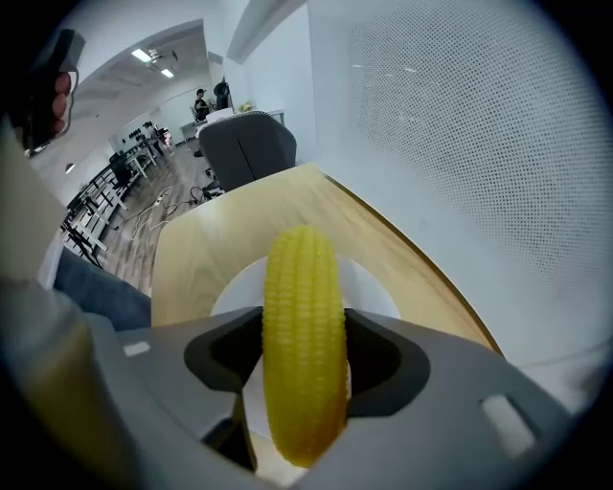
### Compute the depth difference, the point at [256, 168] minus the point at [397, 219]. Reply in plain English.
Seen from the camera, the point at [256, 168] lies further off than the point at [397, 219] by about 18.7 in.

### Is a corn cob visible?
Yes

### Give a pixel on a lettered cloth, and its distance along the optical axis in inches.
The camera can't see the lettered cloth from here.

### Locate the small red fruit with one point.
The camera can't see the small red fruit from here.

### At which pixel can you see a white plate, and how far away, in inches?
[374, 288], 4.3 in

